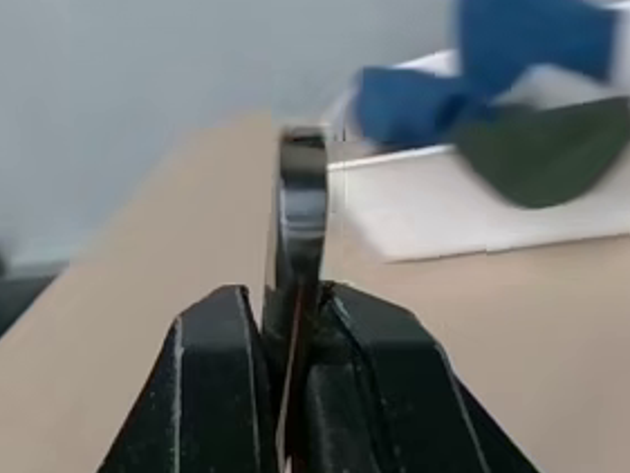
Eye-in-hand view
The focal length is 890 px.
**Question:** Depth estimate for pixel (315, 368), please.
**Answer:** 7.7 cm

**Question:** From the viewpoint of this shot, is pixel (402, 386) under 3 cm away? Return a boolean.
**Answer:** false

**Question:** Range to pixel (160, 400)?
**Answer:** 7.3 cm

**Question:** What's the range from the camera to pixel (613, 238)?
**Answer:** 49.2 cm

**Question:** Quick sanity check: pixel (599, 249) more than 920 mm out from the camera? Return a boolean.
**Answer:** false

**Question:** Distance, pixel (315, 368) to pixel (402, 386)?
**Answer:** 0.8 cm

